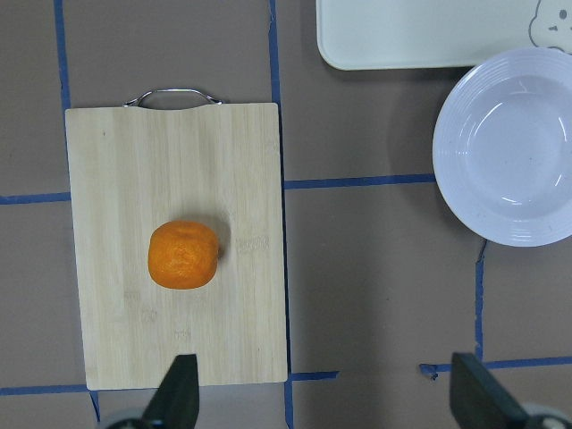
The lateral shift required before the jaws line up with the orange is 122 mm to the left.
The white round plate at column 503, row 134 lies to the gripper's right.
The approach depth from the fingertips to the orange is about 271 mm.
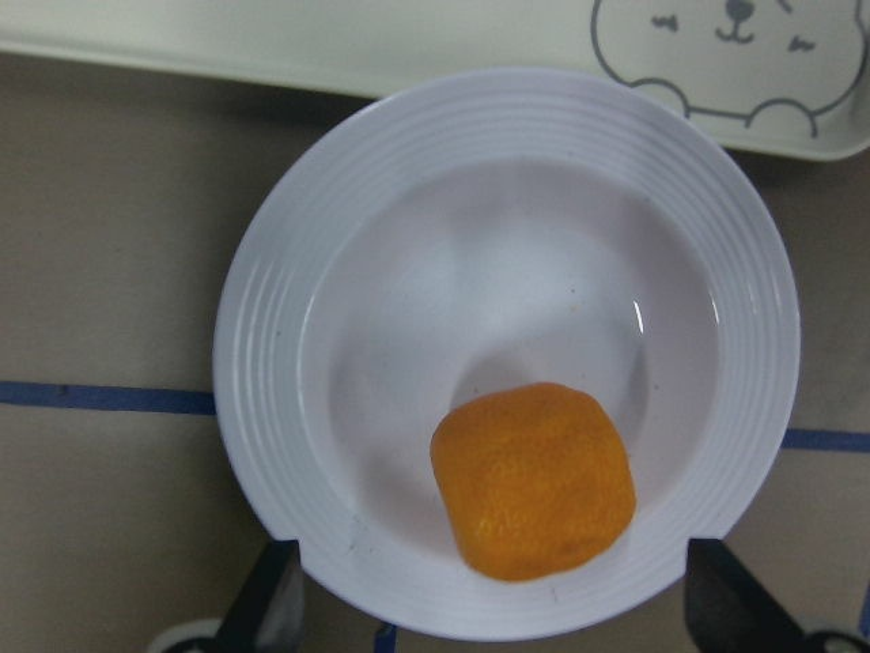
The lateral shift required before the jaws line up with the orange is 22 mm to the right.
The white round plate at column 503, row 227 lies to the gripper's right.
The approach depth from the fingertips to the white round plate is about 124 mm.
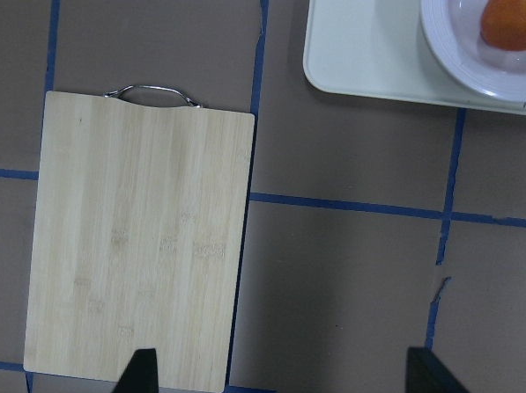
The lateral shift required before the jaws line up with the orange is 255 mm to the right.
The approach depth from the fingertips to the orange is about 286 mm.
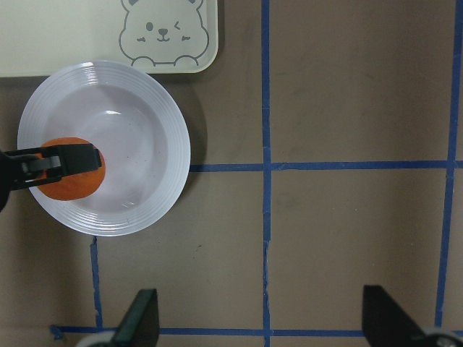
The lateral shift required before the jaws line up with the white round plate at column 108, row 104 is 174 mm to the left.
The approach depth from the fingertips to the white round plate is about 286 mm.
